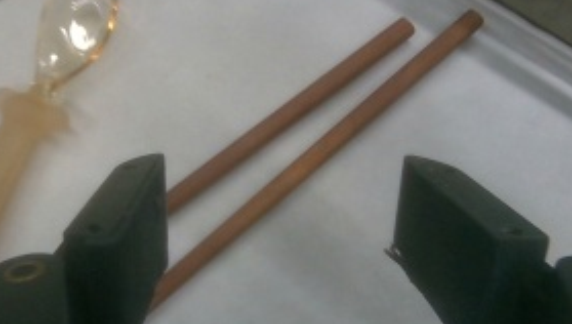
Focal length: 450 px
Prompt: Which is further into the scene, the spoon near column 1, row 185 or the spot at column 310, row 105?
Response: the spot at column 310, row 105

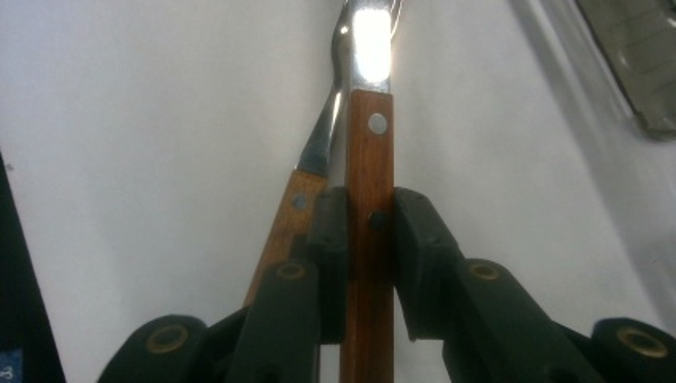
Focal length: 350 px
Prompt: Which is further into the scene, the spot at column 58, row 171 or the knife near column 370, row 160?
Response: the spot at column 58, row 171

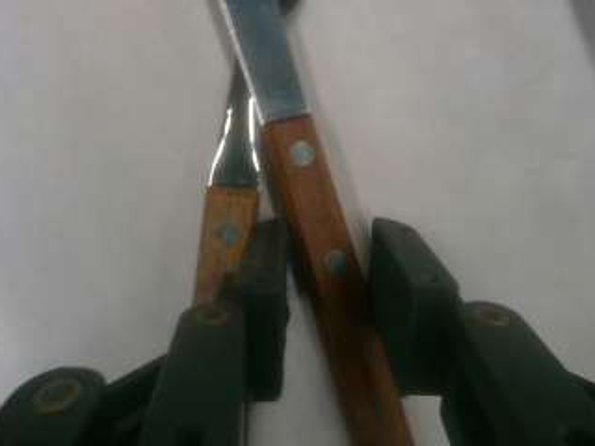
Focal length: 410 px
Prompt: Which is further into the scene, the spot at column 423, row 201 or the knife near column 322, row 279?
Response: the spot at column 423, row 201

